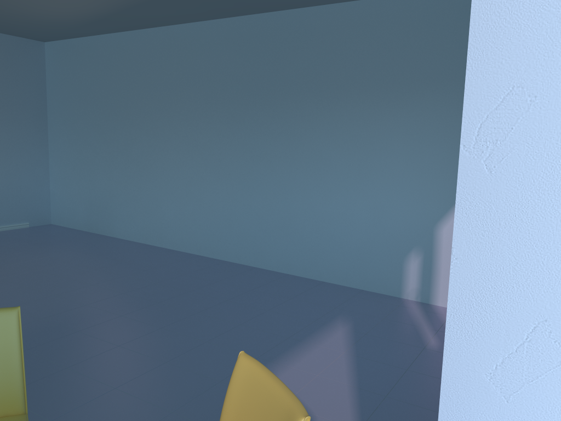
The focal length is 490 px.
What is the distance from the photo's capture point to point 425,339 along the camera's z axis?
126 inches

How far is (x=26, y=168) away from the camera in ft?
21.5

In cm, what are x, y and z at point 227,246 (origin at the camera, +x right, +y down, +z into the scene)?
(-55, 37, 507)

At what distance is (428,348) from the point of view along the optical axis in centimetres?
304

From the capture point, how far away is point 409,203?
3971mm

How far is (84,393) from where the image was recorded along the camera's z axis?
7.83 feet

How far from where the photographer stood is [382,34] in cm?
413

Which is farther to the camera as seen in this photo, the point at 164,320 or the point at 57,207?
the point at 57,207

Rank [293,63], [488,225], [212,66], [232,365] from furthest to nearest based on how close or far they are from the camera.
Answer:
[212,66]
[293,63]
[232,365]
[488,225]

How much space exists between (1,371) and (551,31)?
66.0 inches

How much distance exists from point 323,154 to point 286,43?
45.8 inches

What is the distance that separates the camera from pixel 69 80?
6364 millimetres

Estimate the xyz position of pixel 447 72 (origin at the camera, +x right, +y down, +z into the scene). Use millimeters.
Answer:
(1325, -1091, 3846)

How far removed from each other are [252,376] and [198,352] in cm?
179

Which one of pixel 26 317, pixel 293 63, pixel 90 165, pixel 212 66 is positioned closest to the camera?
pixel 26 317

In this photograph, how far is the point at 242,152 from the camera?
4.84m

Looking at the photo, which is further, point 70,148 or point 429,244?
point 70,148

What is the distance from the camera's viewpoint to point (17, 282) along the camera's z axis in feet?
13.6

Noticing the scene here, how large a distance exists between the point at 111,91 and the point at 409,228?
3989mm

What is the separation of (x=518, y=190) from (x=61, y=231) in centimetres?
667

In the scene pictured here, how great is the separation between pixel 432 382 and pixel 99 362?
6.01 feet

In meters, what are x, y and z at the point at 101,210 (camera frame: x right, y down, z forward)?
(-2.31, 0.00, 6.24)

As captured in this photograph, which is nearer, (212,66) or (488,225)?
(488,225)
